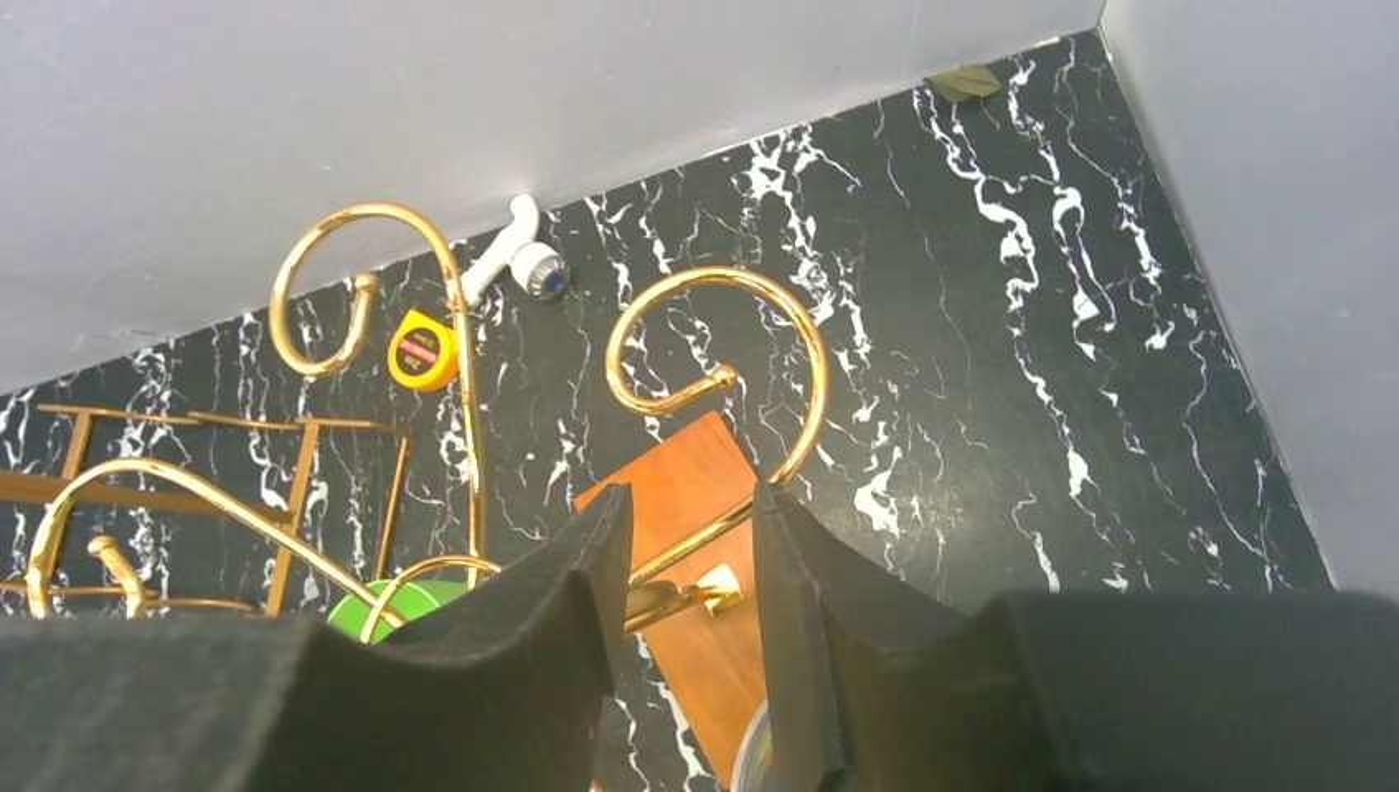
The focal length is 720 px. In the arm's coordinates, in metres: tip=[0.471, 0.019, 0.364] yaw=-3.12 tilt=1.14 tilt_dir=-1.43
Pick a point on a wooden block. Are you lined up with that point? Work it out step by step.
Wooden block: at (692, 477)
Spot straight below the gripper: (830, 555)
Error right in the picture ≈ -0.089 m
Error up in the picture ≈ 0.054 m
Picture right, in the arm's axes = (cos(yaw), sin(yaw)) = (cos(-3.12), sin(-3.12)) = (-1.000, -0.022)
Picture up, in the arm's axes = (-sin(yaw), cos(yaw)) = (0.022, -1.000)
Move = error right * picture right + error up * picture up = -0.089 * (-1.000, -0.022) + 0.054 * (0.022, -1.000) = (0.090, -0.052) m
Target = tip + move = (0.471, 0.019) + (0.090, -0.052) = (0.561, -0.033) m
Length of the move = sqrt(0.090^2 + (-0.052)^2) = 0.104 m
Lined up (within 0.02 m)? 0.104 >= 0.02, so no
